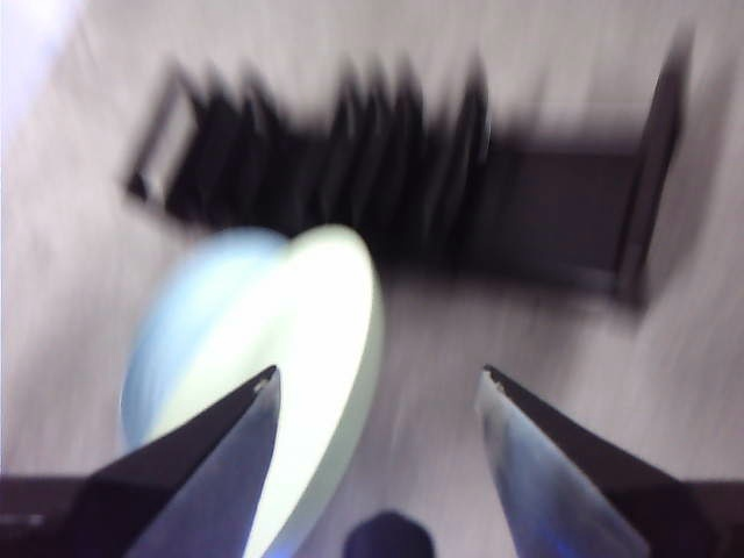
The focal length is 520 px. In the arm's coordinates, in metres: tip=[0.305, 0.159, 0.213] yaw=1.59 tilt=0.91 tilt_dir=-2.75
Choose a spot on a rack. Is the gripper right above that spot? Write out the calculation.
Rack: at (559, 220)
Spot straight below the gripper: (526, 467)
Error right in the image ≈ 0.040 m
Error up in the image ≈ 0.148 m
Image right, in the arm's axes = (cos(yaw), sin(yaw)) = (cos(1.59), sin(1.59)) = (-0.019, 1.000)
Image up, in the arm's axes = (-sin(yaw), cos(yaw)) = (-1.000, -0.019)
Move = error right × image right + error up × image up = 0.040 × (-0.019, 1.000) + 0.148 × (-1.000, -0.019) = (-0.149, 0.037) m
New position = tip + move = (0.305, 0.159) + (-0.149, 0.037) = (0.156, 0.196) m
Distance to move = √((-0.149)² + 0.037²) = 0.154 m
Lined up (within 0.02 m)? 0.154 ≥ 0.02, so no
